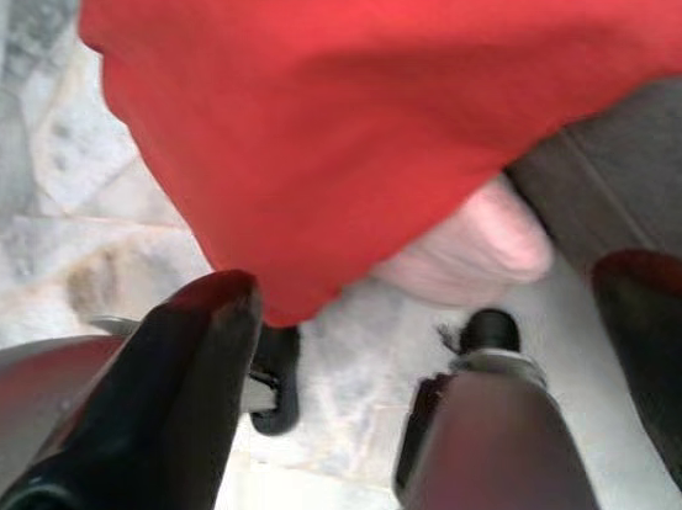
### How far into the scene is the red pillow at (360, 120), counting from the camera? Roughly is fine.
23 cm

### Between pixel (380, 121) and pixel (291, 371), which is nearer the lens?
pixel (380, 121)

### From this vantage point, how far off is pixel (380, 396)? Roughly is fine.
66 cm

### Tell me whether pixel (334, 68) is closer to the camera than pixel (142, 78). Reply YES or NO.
YES

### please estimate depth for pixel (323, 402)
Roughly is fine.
68 cm

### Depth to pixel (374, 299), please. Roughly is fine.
65 cm

